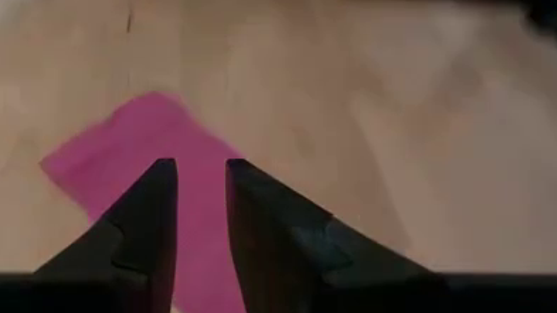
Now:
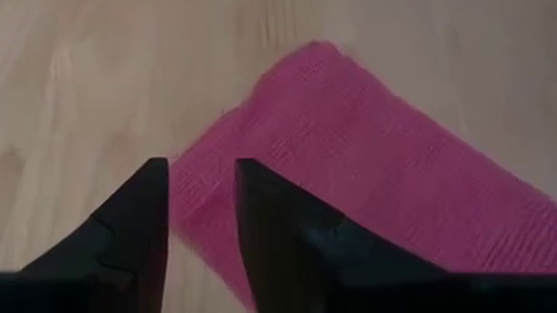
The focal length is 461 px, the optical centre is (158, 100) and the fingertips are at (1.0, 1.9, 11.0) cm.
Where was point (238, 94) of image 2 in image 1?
[103, 115]
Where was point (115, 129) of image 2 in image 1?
[25, 132]
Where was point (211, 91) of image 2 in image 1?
[87, 113]
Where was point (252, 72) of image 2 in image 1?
[114, 104]
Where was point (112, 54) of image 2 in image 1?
[26, 89]
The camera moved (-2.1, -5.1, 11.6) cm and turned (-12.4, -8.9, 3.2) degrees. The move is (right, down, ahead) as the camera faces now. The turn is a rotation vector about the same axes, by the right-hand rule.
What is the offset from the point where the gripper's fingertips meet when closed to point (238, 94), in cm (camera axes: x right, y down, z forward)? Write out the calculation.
In image 1: (103, 115)
Lens distortion: small
With the camera's turn undone = (103, 115) rotated by (12.4, 8.9, -3.2) degrees = (173, 15)
Disparity in y = 15 − 94 = -79 px
Pixels from centre = 15 − 100 = -85 px
Depth = (focal length × move down − pixels from centre × move ahead) / disparity = (461 × (-5.1) − (-85) × 11.6) / (-79) = (-2351.1 − (-986)) / (-79) = -1365.1 / (-79) = 17.3 cm
Right of the camera = (x − centre x) × depth / focal length = (238 − 158) × 17.3 / 461 = 3.0 cm
Down from the camera = (y − centre y) × depth / focal length = (94 − 100) × 17.3 / 461 = -0.2 cm
Offset = (right, down, depth) − fingertips = (3.0, -0.2, 17.3) − (1.0, 1.9, 11.0) = (2.0, -2.1, 6.3) cm
If I closed now, would that point be between the fingertips? no
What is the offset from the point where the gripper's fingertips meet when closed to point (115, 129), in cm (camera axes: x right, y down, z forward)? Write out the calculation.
In image 1: (25, 132)
Lens distortion: small
With the camera's turn undone = (25, 132) rotated by (12.4, 8.9, -3.2) degrees = (99, 37)
Disparity in y = 37 − 129 = -92 px
Pixels from centre = 37 − 100 = -63 px
Depth = (focal length × move down − pixels from centre × move ahead) / disparity = (461 × (-5.1) − (-63) × 11.6) / (-92) = (-2351.1 − (-730.8)) / (-92) = -1620.3 / (-92) = 17.6 cm
Right of the camera = (x − centre x) × depth / focal length = (115 − 158) × 17.6 / 461 = -1.6 cm
Down from the camera = (y − centre y) × depth / focal length = (129 − 100) × 17.6 / 461 = 1.1 cm
Offset = (right, down, depth) − fingertips = (-1.6, 1.1, 17.6) − (1.0, 1.9, 11.0) = (-2.6, -0.8, 6.6) cm
If I closed now, would that point be between the fingertips? no
